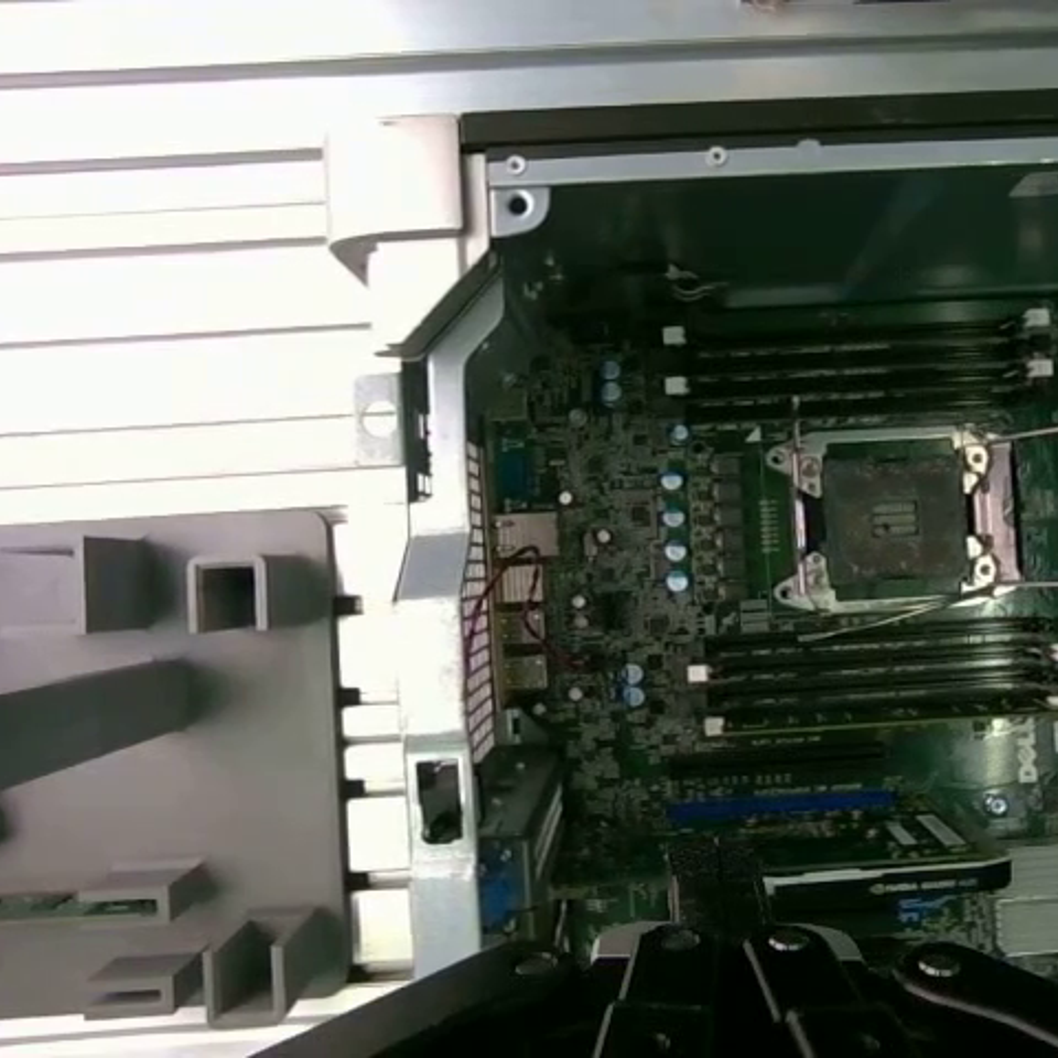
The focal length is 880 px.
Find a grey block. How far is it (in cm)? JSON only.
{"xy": [139, 986], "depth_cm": 34.2}
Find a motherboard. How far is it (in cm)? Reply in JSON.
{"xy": [854, 589], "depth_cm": 36.2}
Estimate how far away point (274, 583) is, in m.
0.34
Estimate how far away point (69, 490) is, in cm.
37.9
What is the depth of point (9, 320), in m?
0.38
